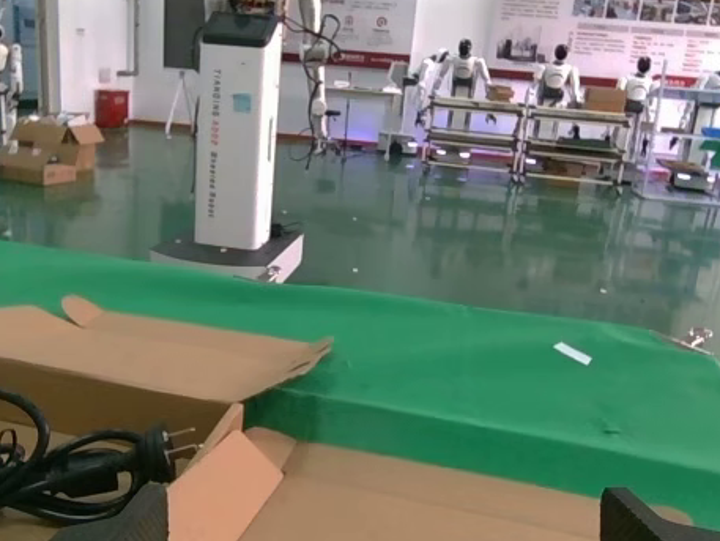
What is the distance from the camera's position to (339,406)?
0.520 metres

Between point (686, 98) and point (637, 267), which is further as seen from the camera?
point (686, 98)

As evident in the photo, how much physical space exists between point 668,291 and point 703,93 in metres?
3.213

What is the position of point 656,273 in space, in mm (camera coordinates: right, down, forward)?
(1733, 16, 3669)

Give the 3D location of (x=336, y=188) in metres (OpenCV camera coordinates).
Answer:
(-0.195, -0.667, 4.997)

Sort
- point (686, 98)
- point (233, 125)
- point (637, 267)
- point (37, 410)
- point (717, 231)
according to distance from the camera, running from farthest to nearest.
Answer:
point (686, 98) > point (717, 231) > point (637, 267) > point (233, 125) > point (37, 410)

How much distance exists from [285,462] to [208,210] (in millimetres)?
2232

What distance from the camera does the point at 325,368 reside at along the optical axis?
23.90 inches

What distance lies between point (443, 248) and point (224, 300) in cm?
312.4

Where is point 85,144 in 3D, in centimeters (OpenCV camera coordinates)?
(-221.6, -101.9, 485.9)

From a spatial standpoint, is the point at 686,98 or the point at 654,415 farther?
the point at 686,98

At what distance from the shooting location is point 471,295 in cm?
311.9

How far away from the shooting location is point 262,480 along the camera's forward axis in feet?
1.357

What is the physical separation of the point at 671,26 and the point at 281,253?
17.020 ft

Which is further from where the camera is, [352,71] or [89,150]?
[352,71]

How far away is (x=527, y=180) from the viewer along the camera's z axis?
587.1cm

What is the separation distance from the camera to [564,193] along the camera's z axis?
18.220 feet

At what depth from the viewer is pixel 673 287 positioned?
11.295 feet

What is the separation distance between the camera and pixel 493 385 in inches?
23.59

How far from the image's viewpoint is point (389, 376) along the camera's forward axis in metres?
0.599

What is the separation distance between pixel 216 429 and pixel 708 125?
20.915 ft

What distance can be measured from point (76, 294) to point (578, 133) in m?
5.853

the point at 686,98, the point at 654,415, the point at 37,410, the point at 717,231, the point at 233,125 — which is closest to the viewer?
the point at 37,410
